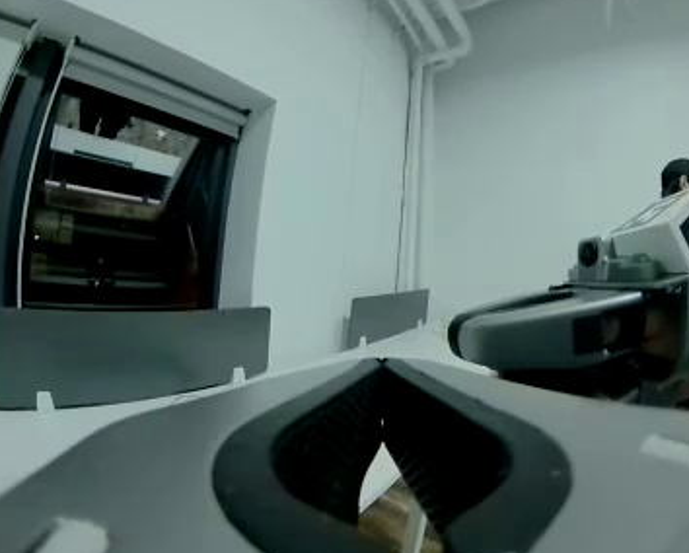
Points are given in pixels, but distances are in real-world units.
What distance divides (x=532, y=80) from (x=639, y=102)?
767 mm

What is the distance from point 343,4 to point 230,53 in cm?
88.6

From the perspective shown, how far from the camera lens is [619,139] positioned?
4.009 feet

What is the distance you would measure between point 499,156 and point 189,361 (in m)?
2.038

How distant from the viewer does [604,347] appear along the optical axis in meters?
0.112

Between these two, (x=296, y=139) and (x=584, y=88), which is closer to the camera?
(x=296, y=139)

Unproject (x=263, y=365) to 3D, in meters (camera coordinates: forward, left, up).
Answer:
(1.037, 0.283, -0.313)

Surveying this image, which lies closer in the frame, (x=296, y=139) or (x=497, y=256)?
(x=296, y=139)

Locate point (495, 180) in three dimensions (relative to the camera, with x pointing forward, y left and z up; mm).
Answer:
(1742, -1021, 631)

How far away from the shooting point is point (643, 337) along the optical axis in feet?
0.350

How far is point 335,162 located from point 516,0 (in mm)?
2210

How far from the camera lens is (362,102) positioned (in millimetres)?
1429

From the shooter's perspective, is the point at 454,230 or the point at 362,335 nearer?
the point at 362,335

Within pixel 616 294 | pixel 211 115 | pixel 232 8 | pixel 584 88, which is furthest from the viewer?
pixel 584 88

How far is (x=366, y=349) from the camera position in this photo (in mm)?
1447

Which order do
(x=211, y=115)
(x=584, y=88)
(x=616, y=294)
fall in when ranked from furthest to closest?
(x=584, y=88) > (x=211, y=115) > (x=616, y=294)

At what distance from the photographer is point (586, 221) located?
1409 millimetres

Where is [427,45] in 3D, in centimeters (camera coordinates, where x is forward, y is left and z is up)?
(168.3, -58.2, 169.4)

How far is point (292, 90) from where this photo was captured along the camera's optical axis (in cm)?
105.8

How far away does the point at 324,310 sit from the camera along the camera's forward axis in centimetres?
137.5

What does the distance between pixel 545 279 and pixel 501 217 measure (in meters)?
0.500

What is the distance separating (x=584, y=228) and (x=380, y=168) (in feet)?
4.359

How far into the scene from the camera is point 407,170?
73.06 inches
